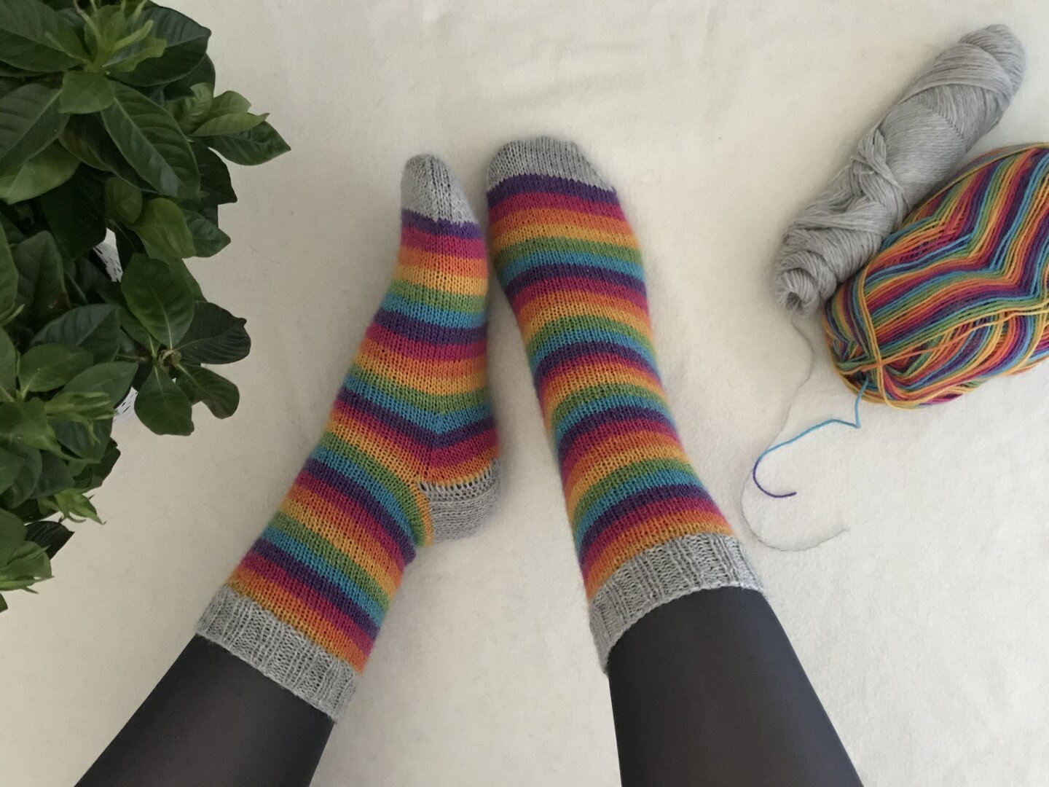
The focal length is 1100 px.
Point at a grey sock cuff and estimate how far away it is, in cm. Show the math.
Pixel: (665, 581)
Edge pixels: (590, 617), (741, 546)
Apparent size = sqrt((741 - 590)^2 + (617 - 546)^2) = 167 px
Real size ≈ 8.4 cm
Depth = focal length * real size / apparent size = 1100 * 8.4 / 167 = 55.3 cm
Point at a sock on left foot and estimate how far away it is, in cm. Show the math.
Pixel: (378, 463)
Edge pixels: (290, 689), (474, 219)
Apparent size = sqrt((474 - 290)^2 + (689 - 219)^2) = 505 px
Real size ≈ 31.0 cm
Depth = focal length * real size / apparent size = 1100 * 31.0 / 505 = 67.5 cm
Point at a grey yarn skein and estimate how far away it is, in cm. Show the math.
Pixel: (899, 165)
Edge pixels: (779, 302), (1012, 35)
Apparent size = sqrt((1012 - 779)^2 + (302 - 35)^2) = 354 px
Real size ≈ 21.4 cm
Depth = focal length * real size / apparent size = 1100 * 21.4 / 354 = 66.5 cm
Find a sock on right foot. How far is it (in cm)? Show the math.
Pixel: (601, 389)
Edge pixels: (529, 142), (664, 599)
Apparent size = sqrt((664 - 529)^2 + (599 - 142)^2) = 477 px
Real size ≈ 28.5 cm
Depth = focal length * real size / apparent size = 1100 * 28.5 / 477 = 65.7 cm
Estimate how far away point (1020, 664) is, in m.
0.695
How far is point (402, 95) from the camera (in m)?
0.711
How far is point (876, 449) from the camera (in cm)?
70.5
